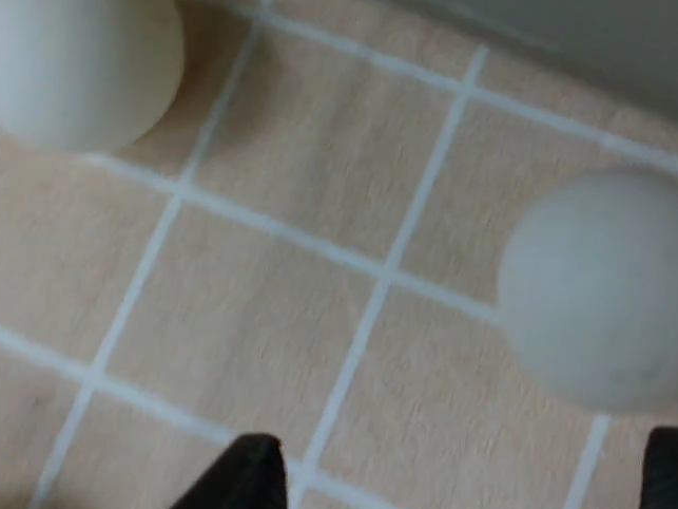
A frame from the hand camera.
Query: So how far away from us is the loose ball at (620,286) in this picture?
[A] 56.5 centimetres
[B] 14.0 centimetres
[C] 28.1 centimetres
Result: [B] 14.0 centimetres
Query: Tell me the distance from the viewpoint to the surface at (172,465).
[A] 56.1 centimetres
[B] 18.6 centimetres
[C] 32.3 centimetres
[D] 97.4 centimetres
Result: [B] 18.6 centimetres
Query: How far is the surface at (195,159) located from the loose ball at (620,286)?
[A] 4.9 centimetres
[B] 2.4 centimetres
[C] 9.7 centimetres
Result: [C] 9.7 centimetres
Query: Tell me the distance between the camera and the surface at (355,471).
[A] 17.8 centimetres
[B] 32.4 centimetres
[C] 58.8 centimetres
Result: [A] 17.8 centimetres
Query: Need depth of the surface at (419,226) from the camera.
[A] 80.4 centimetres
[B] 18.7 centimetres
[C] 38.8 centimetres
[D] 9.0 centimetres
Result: [B] 18.7 centimetres
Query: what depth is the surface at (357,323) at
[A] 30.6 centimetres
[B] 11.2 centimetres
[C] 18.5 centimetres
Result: [C] 18.5 centimetres
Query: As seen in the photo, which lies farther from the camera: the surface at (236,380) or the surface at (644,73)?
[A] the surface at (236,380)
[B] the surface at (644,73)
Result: [A] the surface at (236,380)
